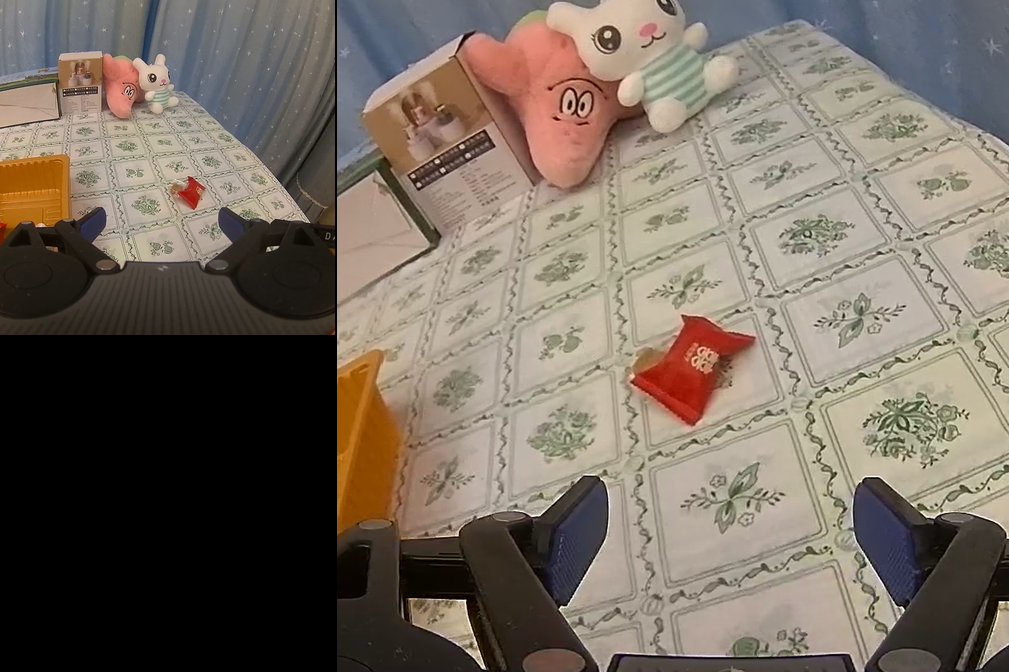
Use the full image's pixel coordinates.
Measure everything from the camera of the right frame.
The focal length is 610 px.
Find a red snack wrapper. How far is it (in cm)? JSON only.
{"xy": [693, 365], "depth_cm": 35.6}
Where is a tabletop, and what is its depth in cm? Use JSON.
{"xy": [935, 286], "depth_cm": 35.5}
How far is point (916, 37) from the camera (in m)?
0.794
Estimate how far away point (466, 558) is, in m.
0.080
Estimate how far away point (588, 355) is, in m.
0.425
